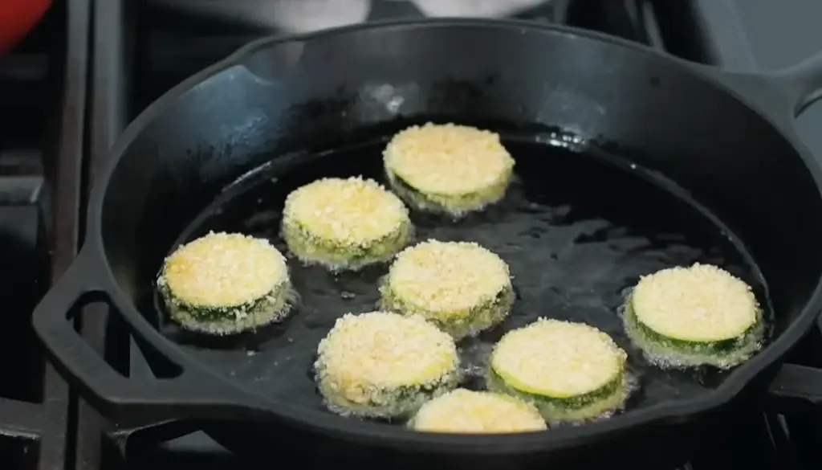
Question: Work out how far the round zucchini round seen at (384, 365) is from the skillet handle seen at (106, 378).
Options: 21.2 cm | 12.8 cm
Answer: 12.8 cm

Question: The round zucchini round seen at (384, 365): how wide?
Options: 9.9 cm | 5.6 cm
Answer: 5.6 cm

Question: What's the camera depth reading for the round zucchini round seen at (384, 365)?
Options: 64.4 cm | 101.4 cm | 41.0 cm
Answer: 64.4 cm

